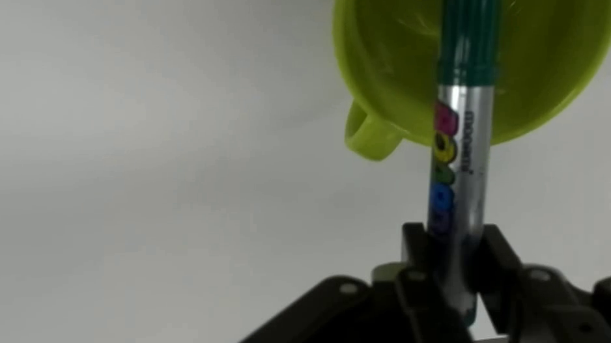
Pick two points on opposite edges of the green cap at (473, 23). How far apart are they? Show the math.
Physical size ≈ 1.6 cm
Endpoints: (442, 22), (498, 25)
Size in pixels = sqrt((498 - 442)^2 + (25 - 22)^2) = 56 px
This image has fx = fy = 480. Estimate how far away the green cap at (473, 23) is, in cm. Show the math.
Depth = focal length * physical size / size in pixels = 480 * 1.6 / 56 = 13.7 cm
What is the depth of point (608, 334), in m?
0.095
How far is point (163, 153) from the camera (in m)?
0.310
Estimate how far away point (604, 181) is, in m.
0.308
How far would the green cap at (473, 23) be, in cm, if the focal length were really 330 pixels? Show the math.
Depth = focal length * physical size / size in pixels = 330 * 1.6 / 56 = 9.4 cm
